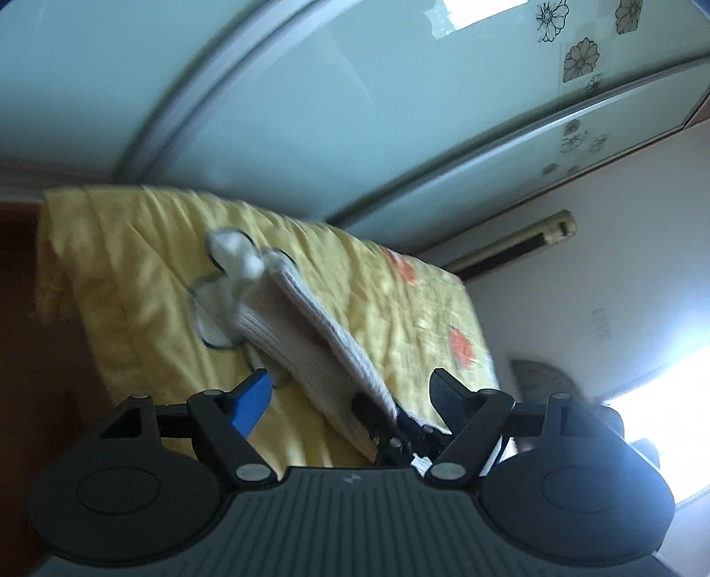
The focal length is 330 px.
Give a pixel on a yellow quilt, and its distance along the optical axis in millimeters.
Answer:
(133, 275), 162 millimeters

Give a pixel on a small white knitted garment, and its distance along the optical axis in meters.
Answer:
(306,337), 0.226 meters

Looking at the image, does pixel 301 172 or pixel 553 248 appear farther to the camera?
pixel 553 248

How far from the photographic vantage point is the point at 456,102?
0.63 metres

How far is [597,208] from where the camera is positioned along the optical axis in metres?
1.29

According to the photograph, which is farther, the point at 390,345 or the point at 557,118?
the point at 557,118

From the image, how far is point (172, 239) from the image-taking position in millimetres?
193

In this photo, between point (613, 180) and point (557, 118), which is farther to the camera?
point (613, 180)

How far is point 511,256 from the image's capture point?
133.8 cm

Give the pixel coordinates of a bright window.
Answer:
(666,422)

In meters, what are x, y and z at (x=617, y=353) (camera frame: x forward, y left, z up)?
(1.273, -1.364, -0.300)

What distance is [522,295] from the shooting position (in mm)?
1486

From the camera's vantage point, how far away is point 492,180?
1.10 metres

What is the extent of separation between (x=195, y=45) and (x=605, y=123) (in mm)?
1255

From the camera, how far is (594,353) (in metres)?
1.33

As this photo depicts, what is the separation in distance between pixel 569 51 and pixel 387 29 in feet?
1.55

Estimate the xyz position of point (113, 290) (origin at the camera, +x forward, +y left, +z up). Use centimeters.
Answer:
(15.4, 13.5, 0.2)

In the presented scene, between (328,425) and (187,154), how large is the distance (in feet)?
1.76

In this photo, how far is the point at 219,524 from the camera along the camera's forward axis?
0.142 ft

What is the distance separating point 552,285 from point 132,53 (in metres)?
1.73
